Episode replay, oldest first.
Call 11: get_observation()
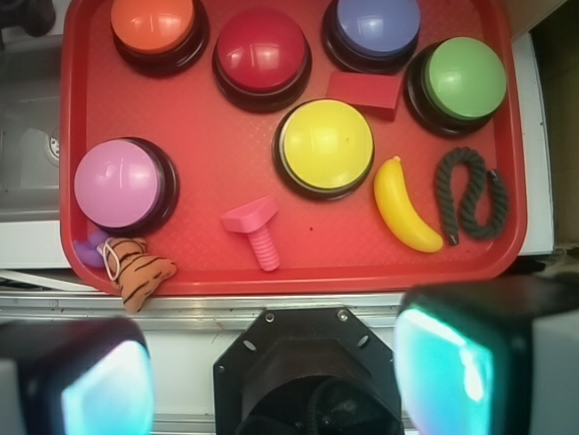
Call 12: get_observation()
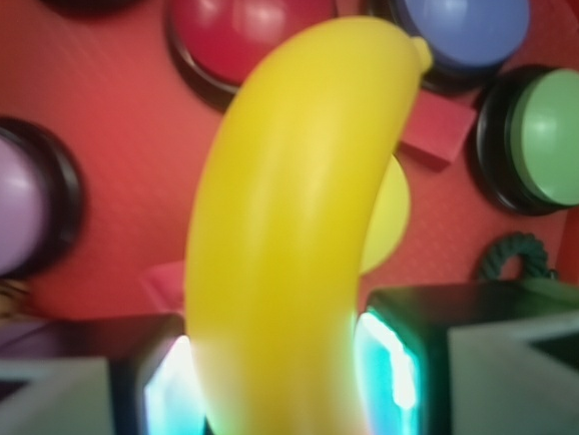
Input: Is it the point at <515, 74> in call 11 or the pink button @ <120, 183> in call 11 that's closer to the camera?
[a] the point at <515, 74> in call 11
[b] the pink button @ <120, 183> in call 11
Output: [b]
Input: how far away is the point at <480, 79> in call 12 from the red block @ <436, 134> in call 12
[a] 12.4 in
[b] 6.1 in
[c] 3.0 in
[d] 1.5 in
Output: [d]
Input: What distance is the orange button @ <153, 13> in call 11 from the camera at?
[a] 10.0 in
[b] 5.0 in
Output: [a]
